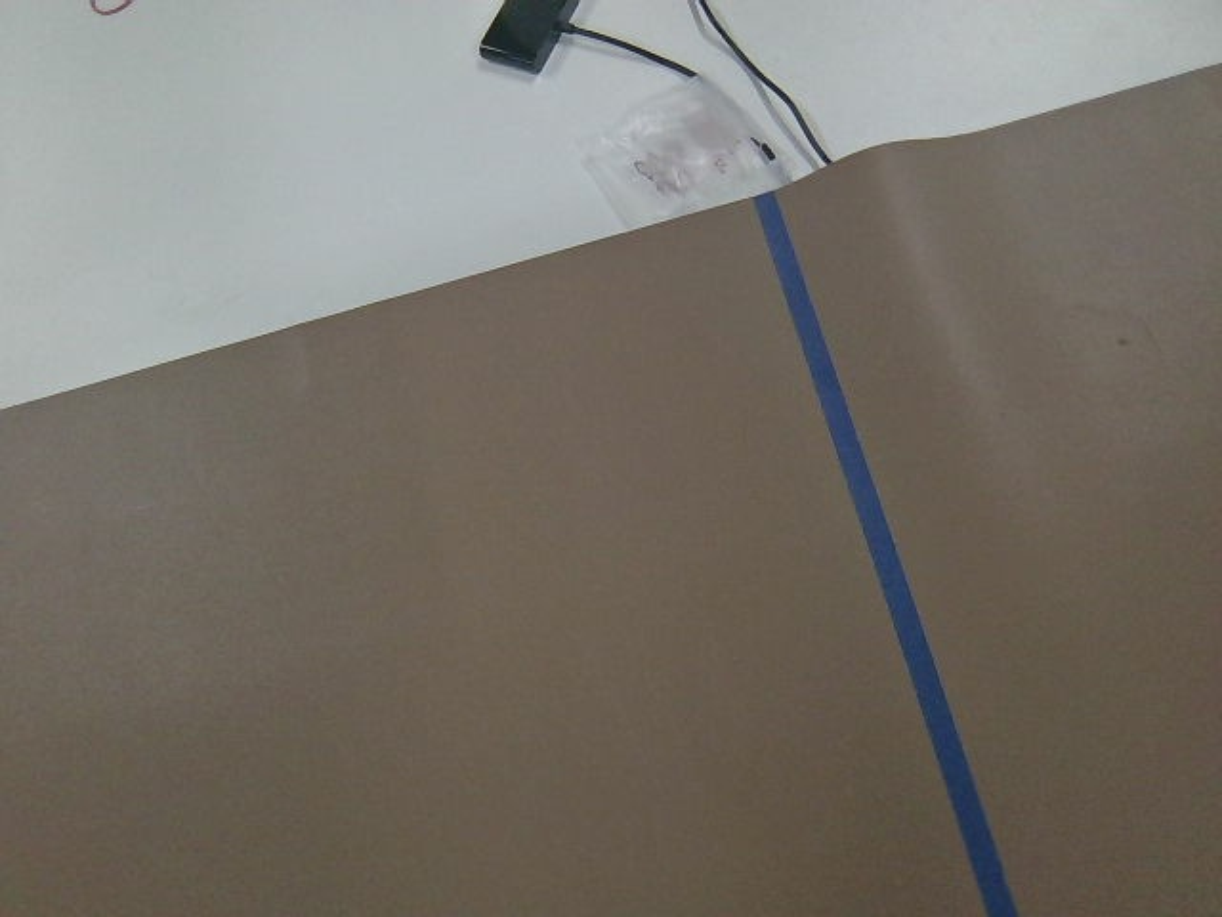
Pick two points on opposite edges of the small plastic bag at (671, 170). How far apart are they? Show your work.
Real span ~ 10.0 cm
Edge pixels: (615, 207), (749, 120)
Apparent span = sqrt((749 - 615)**2 + (207 - 120)**2) = 160 px
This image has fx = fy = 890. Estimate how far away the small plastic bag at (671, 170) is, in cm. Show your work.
Distance from the camera = focal length * real span / apparent span = 890 * 10.0 / 160 = 55.6 cm
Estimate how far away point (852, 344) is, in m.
0.39
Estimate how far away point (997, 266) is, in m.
0.39
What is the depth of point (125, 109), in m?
0.64
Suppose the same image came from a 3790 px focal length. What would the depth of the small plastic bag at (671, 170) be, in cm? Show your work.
Distance from the camera = focal length * real span / apparent span = 3790 * 10.0 / 160 = 236.9 cm
